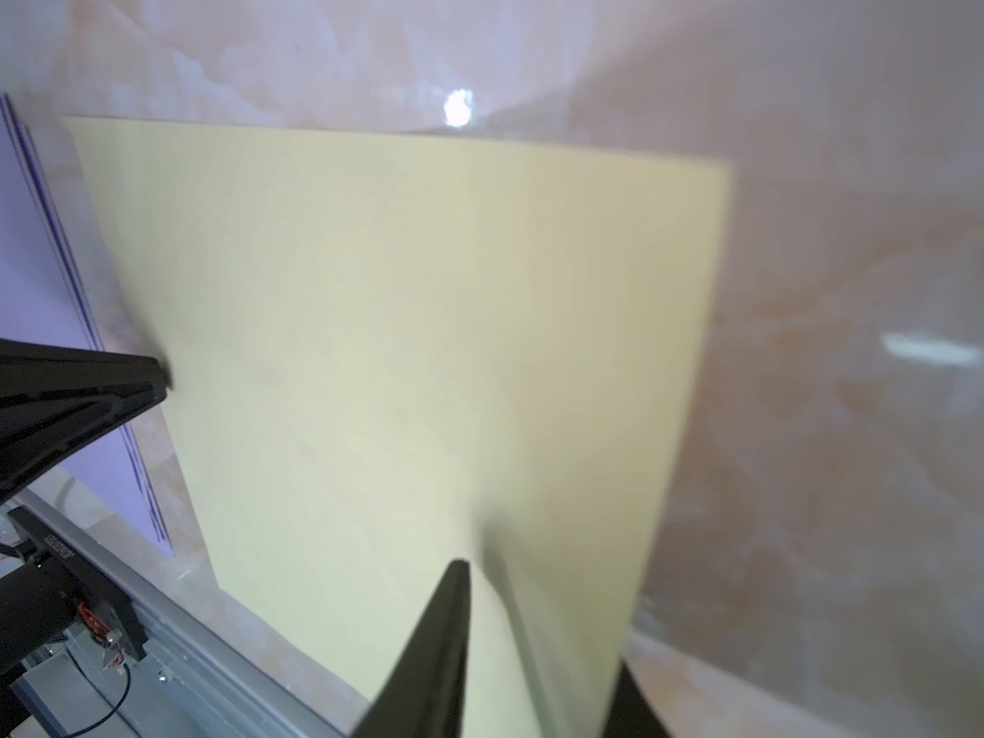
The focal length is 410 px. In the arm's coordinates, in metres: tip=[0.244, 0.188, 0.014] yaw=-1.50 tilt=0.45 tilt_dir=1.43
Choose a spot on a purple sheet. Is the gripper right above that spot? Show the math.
Purple sheet: at (23, 242)
Spot straight below the gripper: (524, 574)
Offset right in the image ≈ -0.227 m
Offset up in the image ≈ 0.060 m
Image right, in the arm's axes = (cos(yaw), sin(yaw)) = (cos(-1.50), sin(-1.50)) = (0.071, -0.997)
Image up, in the arm's axes = (-sin(yaw), cos(yaw)) = (0.997, 0.071)
Move = offset right × image right + offset up × image up = -0.227 × (0.071, -0.997) + 0.060 × (0.997, 0.071) = (0.044, 0.231) m
Goal = tip + move = (0.244, 0.188) + (0.044, 0.231) = (0.288, 0.419) m
Distance to move = √(0.044² + 0.231²) = 0.235 m
Lined up (within 0.02 m)? 0.235 ≥ 0.02, so no
